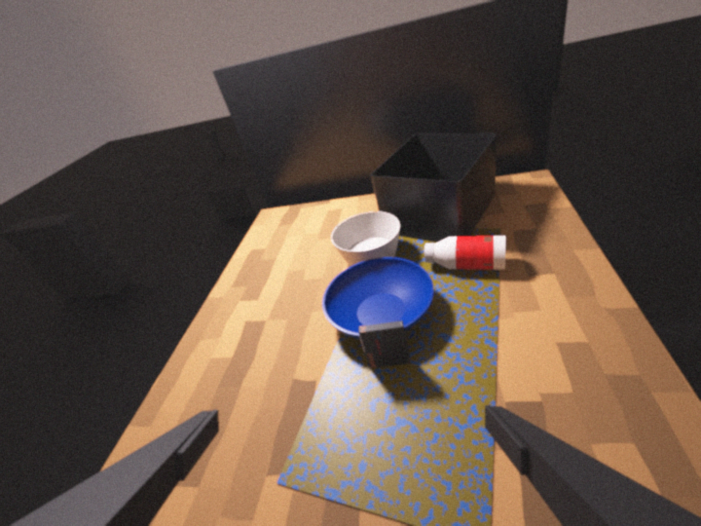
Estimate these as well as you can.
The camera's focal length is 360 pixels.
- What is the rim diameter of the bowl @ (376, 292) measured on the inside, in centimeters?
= 14.8
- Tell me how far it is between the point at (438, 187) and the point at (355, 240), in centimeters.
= 17.9
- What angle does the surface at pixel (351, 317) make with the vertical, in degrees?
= 64
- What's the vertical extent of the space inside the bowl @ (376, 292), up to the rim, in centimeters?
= 3.5
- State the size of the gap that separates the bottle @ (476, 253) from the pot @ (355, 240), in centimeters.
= 4.6
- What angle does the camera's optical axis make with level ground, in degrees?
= 36
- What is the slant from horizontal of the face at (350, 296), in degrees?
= 30
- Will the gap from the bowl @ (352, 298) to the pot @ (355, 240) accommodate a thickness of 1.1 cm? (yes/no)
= no
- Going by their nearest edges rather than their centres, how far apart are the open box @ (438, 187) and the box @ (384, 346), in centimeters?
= 23.2
